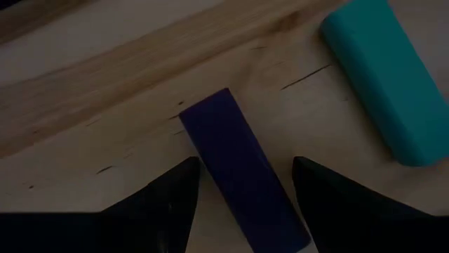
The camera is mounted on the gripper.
The purple block at (224, 126) is located 1.1 inches from the end effector's fingertips.
Measured left/right from the fingertips, the cyan block at (386, 77) sits 2.2 inches to the right.
